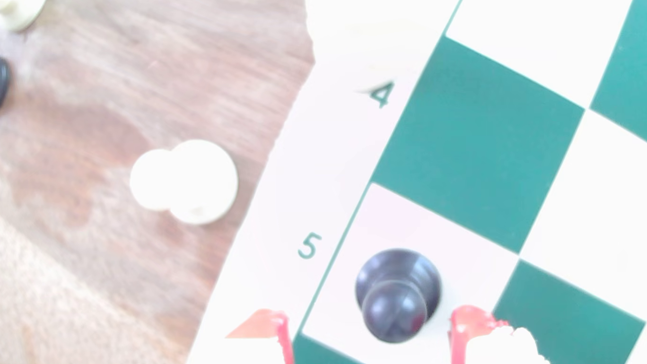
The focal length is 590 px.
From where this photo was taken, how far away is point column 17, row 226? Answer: 14.5 centimeters.
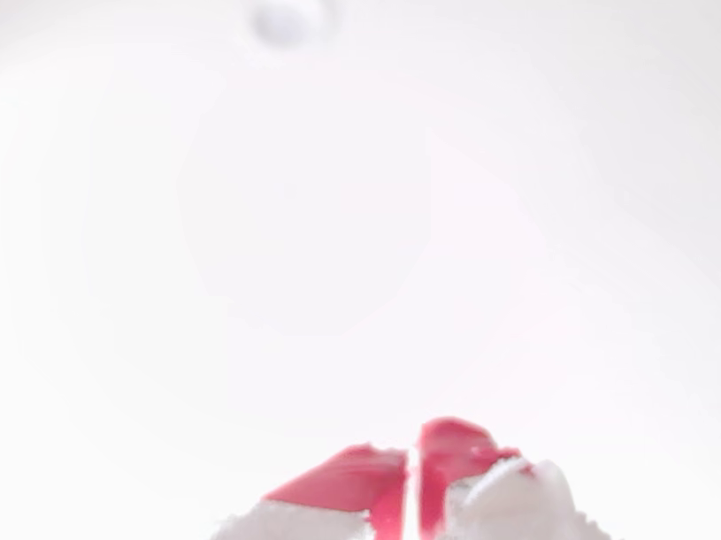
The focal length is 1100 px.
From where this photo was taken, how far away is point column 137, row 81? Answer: 35.8 centimeters.
